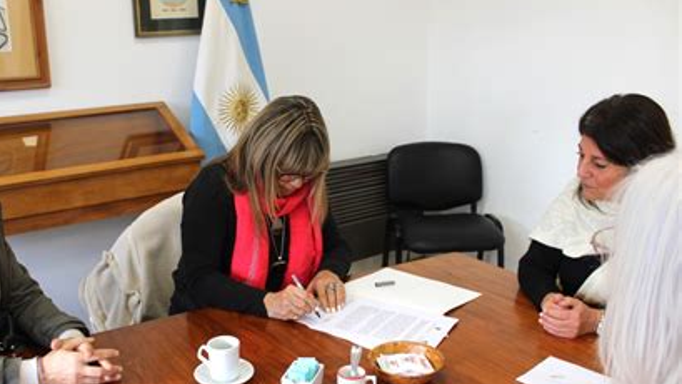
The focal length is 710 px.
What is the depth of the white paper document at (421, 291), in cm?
184.7
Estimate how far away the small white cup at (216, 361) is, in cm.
139.7
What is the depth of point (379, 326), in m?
1.664
